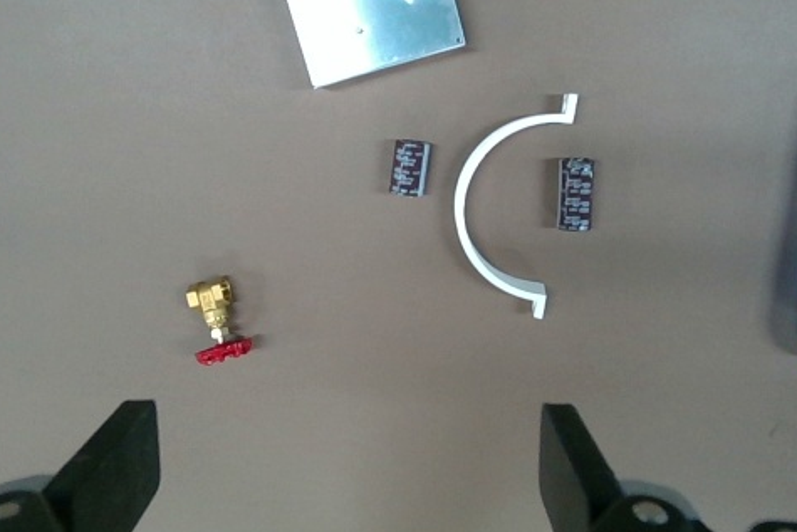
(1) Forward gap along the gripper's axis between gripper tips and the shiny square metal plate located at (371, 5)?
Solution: approximately 37.6 centimetres
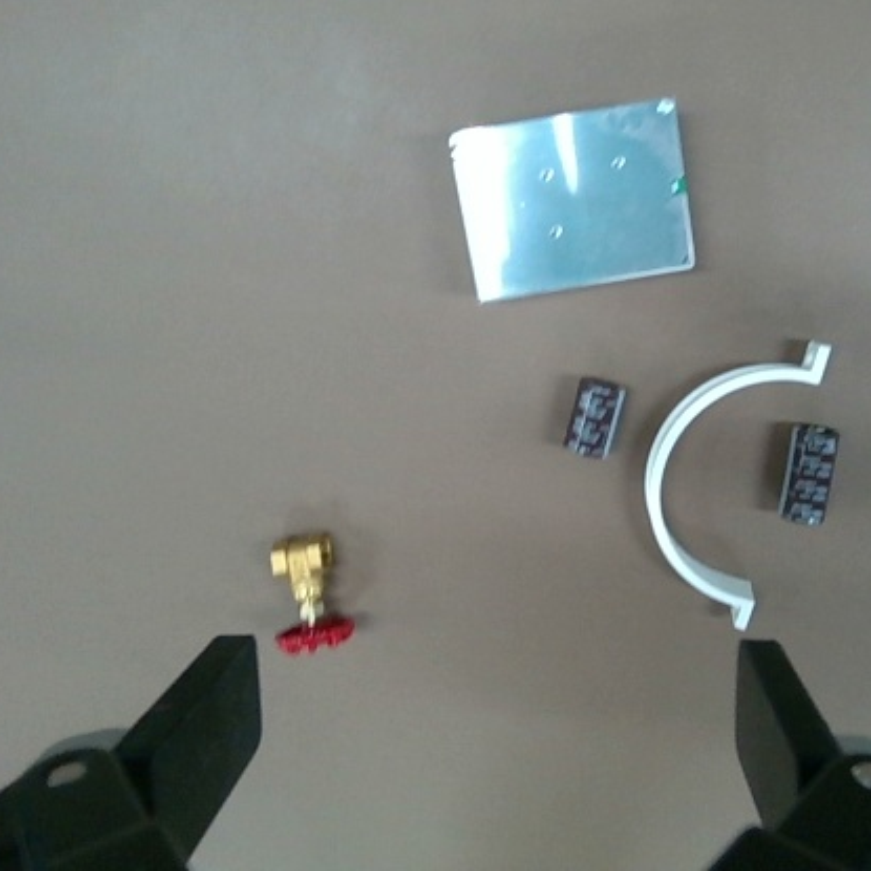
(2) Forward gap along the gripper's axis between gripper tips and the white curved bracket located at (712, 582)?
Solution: approximately 37.4 centimetres
